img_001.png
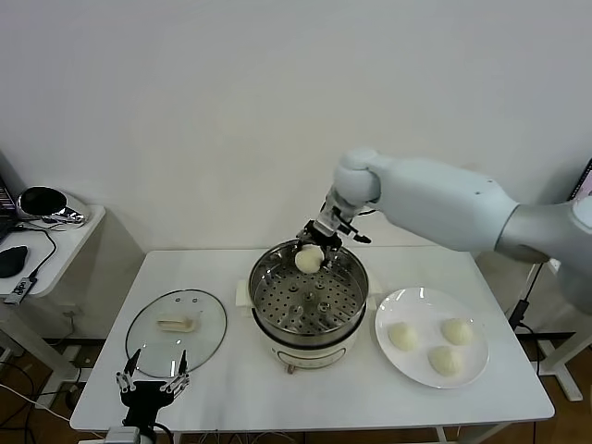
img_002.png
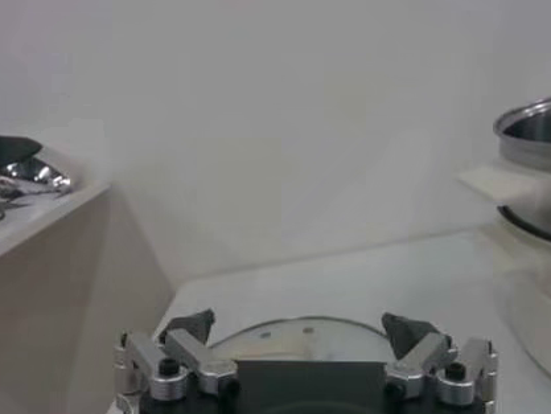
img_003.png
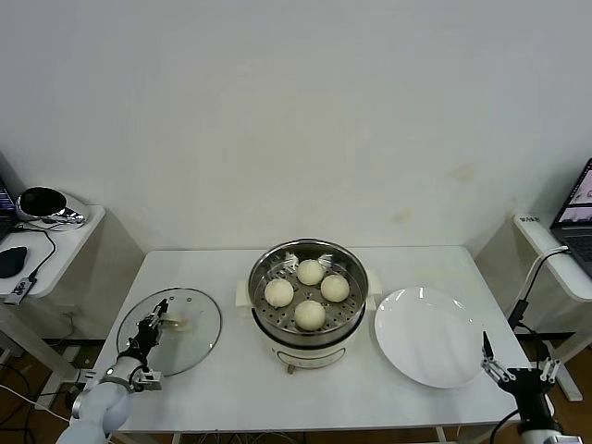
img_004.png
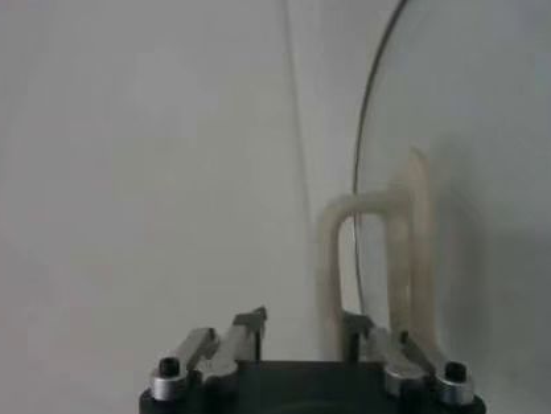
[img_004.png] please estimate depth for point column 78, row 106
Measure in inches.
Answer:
19.4
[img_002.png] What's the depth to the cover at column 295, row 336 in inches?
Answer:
20.8
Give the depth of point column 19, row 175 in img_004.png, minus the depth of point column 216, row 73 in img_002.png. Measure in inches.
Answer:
-7.1
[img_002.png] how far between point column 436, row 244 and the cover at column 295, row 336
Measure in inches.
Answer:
11.7
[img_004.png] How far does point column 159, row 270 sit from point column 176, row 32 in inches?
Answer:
10.9
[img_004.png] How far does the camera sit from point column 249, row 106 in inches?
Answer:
20.4
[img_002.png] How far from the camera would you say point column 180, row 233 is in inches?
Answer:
29.2
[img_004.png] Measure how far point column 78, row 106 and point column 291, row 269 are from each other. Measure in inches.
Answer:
11.9
